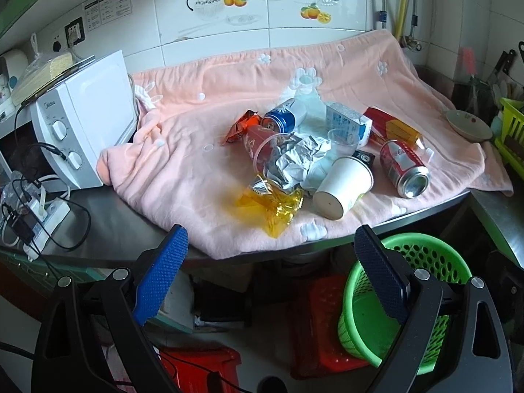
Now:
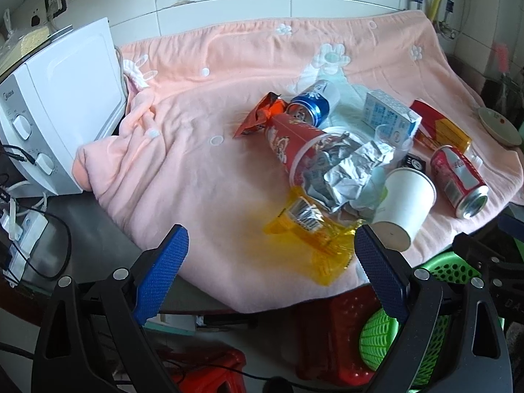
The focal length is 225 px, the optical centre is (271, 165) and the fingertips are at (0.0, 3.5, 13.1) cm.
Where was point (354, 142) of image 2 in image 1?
[297, 138]
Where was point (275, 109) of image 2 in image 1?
[251, 122]
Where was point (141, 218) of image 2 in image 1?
[149, 197]
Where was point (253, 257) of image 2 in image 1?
[226, 222]
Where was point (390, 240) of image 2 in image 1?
[329, 209]
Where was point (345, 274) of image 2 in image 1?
[289, 230]
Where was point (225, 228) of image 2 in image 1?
[209, 204]
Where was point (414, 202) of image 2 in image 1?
[348, 180]
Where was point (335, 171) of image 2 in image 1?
[283, 158]
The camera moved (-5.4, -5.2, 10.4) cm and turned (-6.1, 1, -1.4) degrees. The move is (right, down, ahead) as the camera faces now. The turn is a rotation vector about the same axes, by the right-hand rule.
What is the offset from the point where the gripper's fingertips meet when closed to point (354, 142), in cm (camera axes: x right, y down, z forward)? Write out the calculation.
Match in image 1: (297, 138)
Lens distortion: small
Corrected for the turn = (297, 138) rotated by (6.1, -1, 1.4) degrees = (294, 114)
Shift in x = 294 − 354 = -60 px
Pixels from centre = 294 − 271 = 23 px
Depth = (focal length × move right − pixels from centre × move ahead) ÷ shift = (225 × (-5.4) − 23 × 10.4) ÷ (-60) = (-1215 − 239.2) ÷ (-60) = -1454.2 ÷ (-60) = 24.2 cm
Right of the camera ≈ 9.4 cm
Down from the camera ≈ -2.6 cm
Offset = (right, down, depth) − fingertips = (9.4, -2.6, 24.2) − (0.0, 3.5, 13.1) = (9.4, -6.1, 11.1) cm
Between the fingers? no
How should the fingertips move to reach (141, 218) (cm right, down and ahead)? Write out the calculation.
Match in image 1: (149, 197)
Lens distortion: too large to triangulate
Estimated depth ≈ 23.5 cm
Right of the camera ≈ -15.8 cm
Down from the camera ≈ 6.4 cm
Offset = (right, down, depth) − fingertips = (-15.8, 6.4, 23.5) − (0.0, 3.5, 13.1) = (-15.8, 2.9, 10.4) cm
Between the fingers? no
